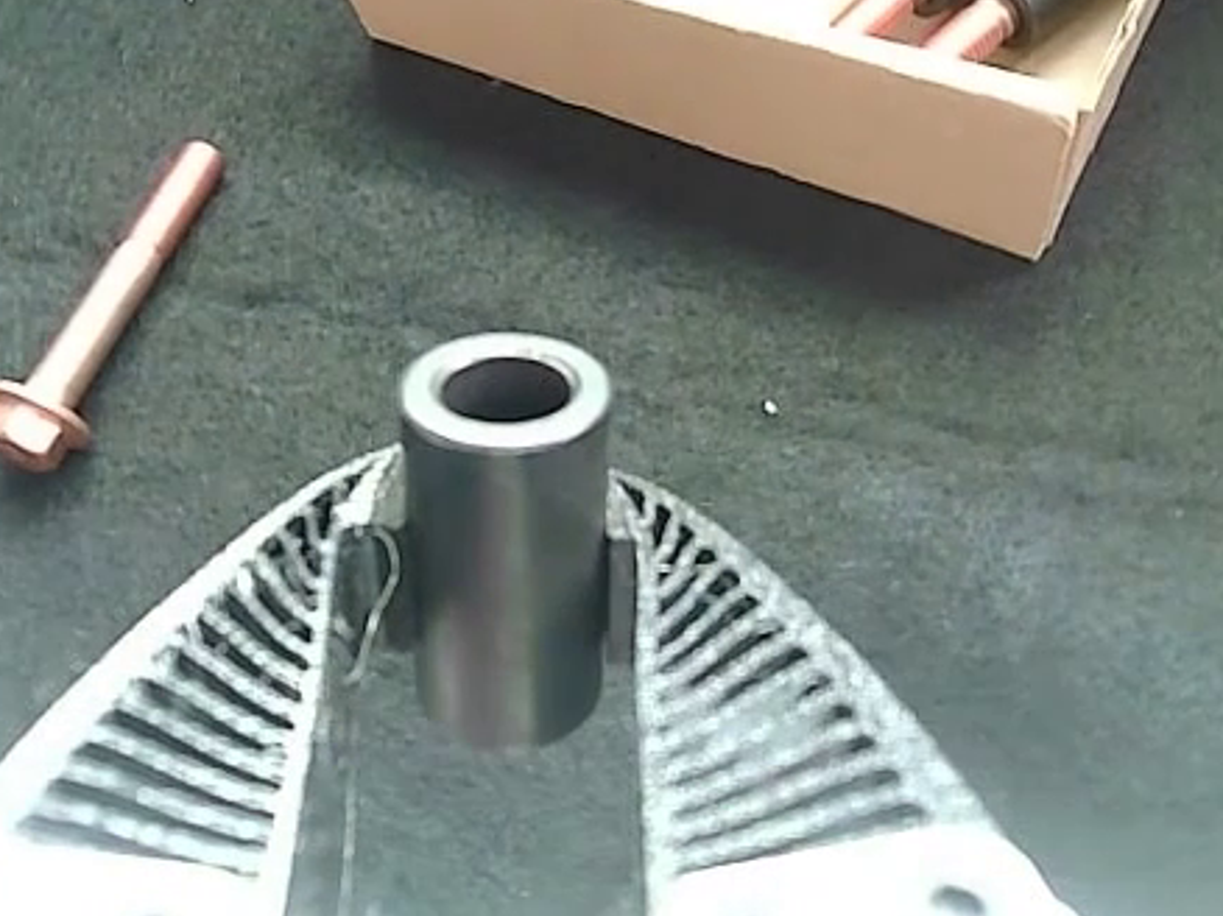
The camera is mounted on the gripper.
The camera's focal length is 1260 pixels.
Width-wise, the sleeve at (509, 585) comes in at 20 millimeters.
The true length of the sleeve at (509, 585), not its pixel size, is 40 millimeters.
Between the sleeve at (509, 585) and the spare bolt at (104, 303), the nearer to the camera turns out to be the sleeve.
